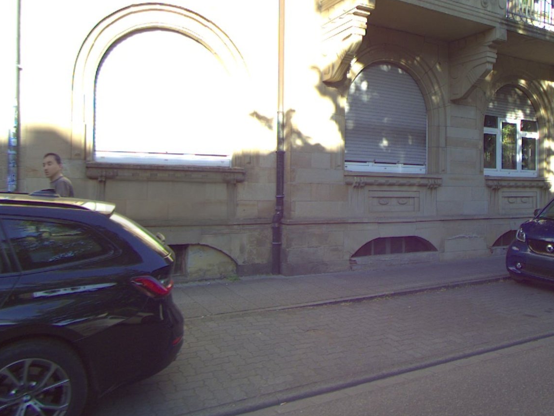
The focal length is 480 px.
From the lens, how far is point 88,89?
6859 mm

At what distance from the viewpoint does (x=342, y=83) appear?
27.2 ft

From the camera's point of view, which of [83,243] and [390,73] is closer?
[83,243]

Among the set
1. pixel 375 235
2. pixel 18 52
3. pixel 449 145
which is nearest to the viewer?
pixel 18 52

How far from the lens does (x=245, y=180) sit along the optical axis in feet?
25.4

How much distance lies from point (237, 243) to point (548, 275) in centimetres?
468

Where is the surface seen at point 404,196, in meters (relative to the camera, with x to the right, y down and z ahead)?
(2.43, -0.20, 8.97)

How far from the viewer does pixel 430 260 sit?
8.99m

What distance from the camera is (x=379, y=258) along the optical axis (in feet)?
28.0

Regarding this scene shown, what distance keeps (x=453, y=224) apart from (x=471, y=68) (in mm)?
2930

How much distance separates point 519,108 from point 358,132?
15.4 ft

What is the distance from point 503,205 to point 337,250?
4.52m

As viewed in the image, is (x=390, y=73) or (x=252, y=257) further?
(x=390, y=73)

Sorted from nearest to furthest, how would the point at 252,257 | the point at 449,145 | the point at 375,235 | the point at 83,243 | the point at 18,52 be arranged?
the point at 83,243 → the point at 18,52 → the point at 252,257 → the point at 375,235 → the point at 449,145

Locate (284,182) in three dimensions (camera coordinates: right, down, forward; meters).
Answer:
(0.14, -0.41, 7.81)

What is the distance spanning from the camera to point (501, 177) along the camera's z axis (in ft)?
32.9

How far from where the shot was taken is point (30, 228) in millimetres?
3323

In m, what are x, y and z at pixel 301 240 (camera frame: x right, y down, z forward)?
(0.41, 0.50, 7.84)

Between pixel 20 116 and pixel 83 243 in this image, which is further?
pixel 20 116

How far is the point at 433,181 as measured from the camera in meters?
9.15

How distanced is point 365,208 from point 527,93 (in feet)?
17.9

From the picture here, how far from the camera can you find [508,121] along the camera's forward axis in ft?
40.9

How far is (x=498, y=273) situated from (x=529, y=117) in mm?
5199
